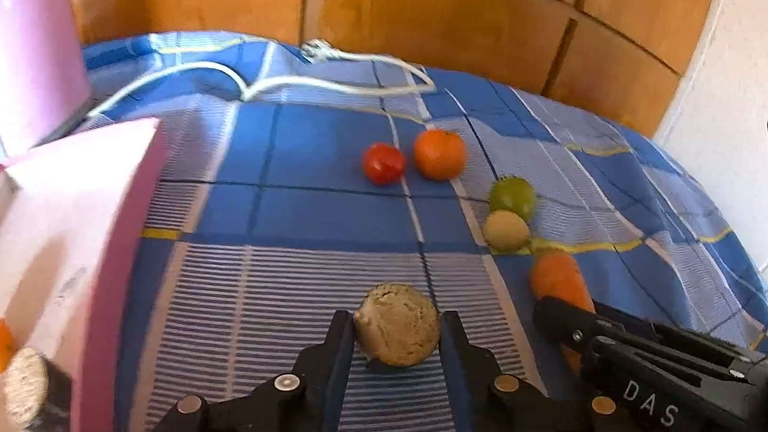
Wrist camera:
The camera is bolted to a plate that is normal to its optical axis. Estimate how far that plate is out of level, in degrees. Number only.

49

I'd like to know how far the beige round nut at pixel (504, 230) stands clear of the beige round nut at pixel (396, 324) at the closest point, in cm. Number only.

8.4

